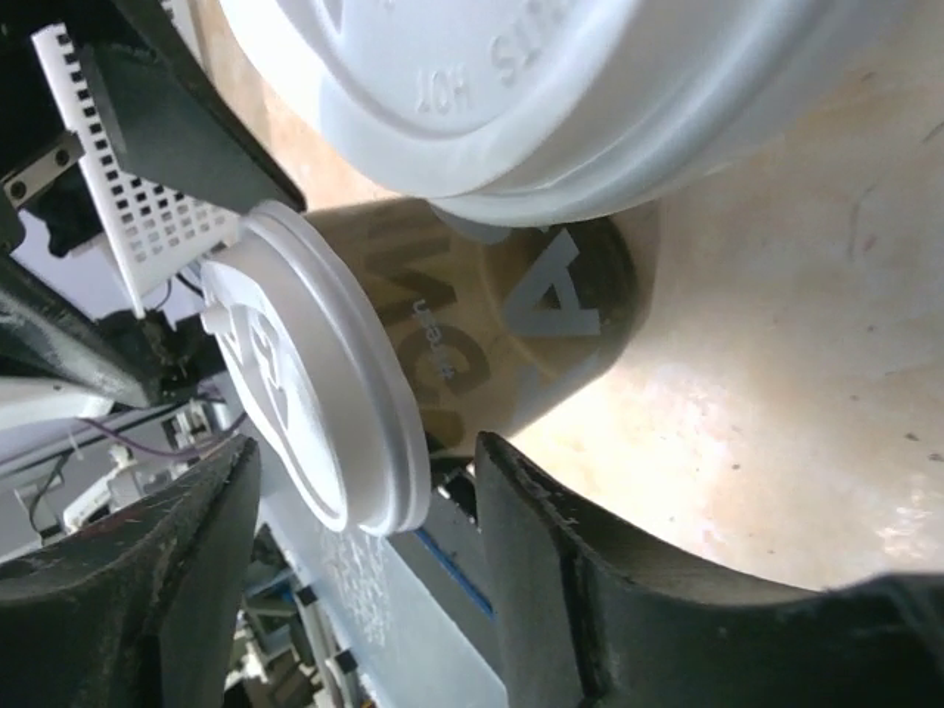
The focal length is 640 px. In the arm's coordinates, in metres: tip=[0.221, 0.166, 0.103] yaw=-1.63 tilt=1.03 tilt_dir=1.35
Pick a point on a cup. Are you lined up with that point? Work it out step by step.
Cup: at (496, 325)
Where the gripper would land if it went straight down: (610, 334)
Offset right in the picture ≈ 0.003 m
Offset up in the picture ≈ 0.025 m
Picture right, in the arm's axes = (cos(yaw), sin(yaw)) = (cos(-1.63), sin(-1.63)) = (-0.059, -0.998)
Picture up, in the arm's axes = (-sin(yaw), cos(yaw)) = (0.998, -0.059)
Move = offset right × picture right + offset up × picture up = 0.003 × (-0.059, -0.998) + 0.025 × (0.998, -0.059) = (0.025, -0.004) m
Target = tip + move = (0.221, 0.166) + (0.025, -0.004) = (0.246, 0.162) m
Length of the move = √(0.025² + (-0.004)²) = 0.025 m
Lined up (within 0.02 m)? 0.025 ≥ 0.02, so no
